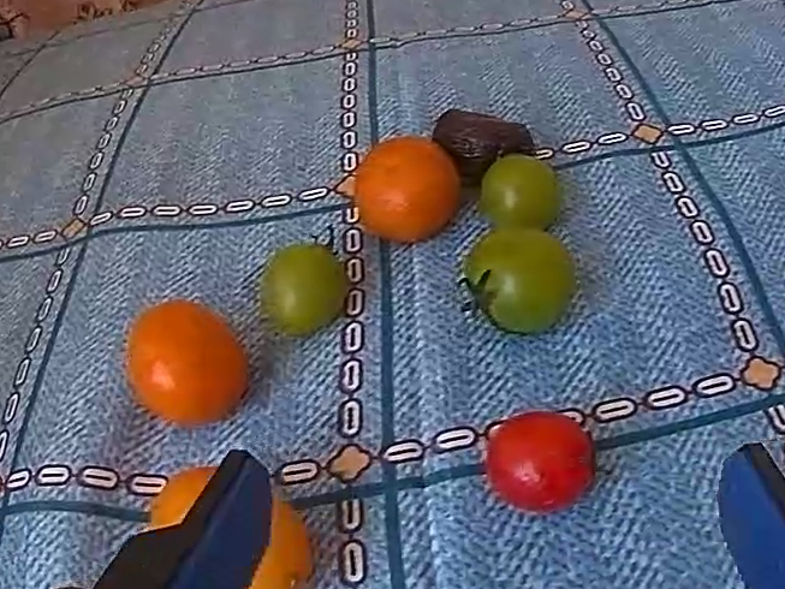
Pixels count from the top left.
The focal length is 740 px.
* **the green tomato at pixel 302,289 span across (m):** 0.031
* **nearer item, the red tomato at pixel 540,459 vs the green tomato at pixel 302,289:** red tomato
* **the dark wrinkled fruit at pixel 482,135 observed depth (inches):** 10.8
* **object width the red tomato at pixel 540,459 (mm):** 29
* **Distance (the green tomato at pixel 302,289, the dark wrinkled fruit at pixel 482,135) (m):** 0.091
